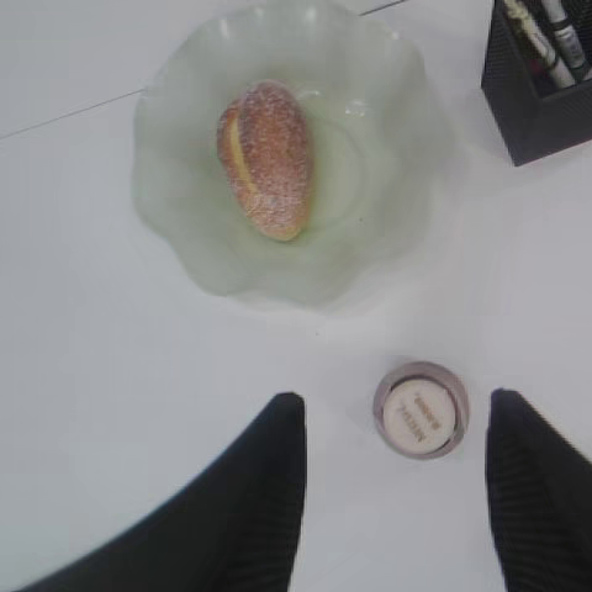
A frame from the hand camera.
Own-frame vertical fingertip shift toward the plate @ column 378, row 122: up
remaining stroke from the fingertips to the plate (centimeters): 37
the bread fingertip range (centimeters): 31
